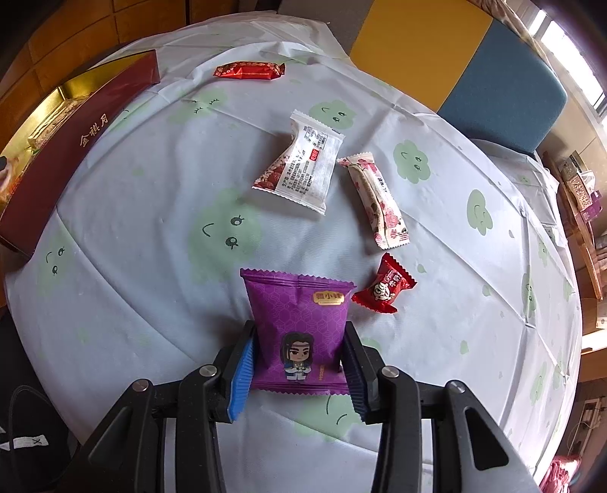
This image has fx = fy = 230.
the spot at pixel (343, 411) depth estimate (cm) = 11.2
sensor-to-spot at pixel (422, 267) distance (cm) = 15.6
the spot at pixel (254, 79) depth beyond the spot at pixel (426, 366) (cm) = 7.1
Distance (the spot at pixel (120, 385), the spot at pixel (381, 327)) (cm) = 16.5
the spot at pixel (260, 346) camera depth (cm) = 10.6
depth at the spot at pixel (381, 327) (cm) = 13.5
